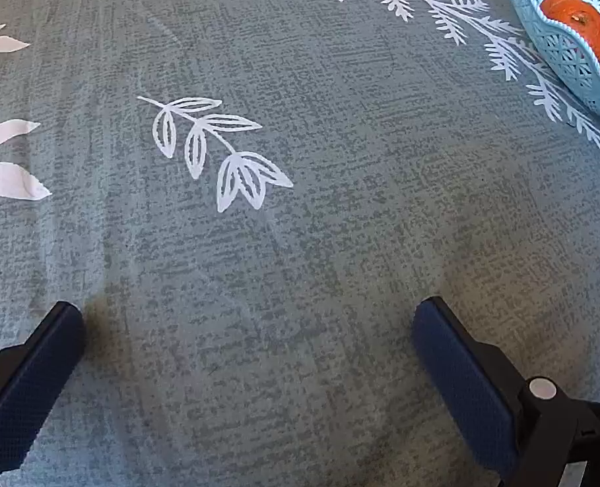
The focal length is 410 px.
Input: Depth to the spot at (487, 157), please.
Output: 154 millimetres.
Input: How far from the camera would you say the spot at (313, 18) is?
Output: 194 millimetres.
Input: How far off is the spot at (3, 146) from whoever took this picture?
Output: 138 millimetres.
Input: Is the spot at (63, 124) out past 90 millimetres from the camera?
Output: Yes.
Input: Is the spot at (51, 111) farther from the camera than the spot at (274, 327), or is it the other way around?
Output: The spot at (51, 111).
Input: Camera distance of the spot at (216, 416)?
Output: 100 millimetres.
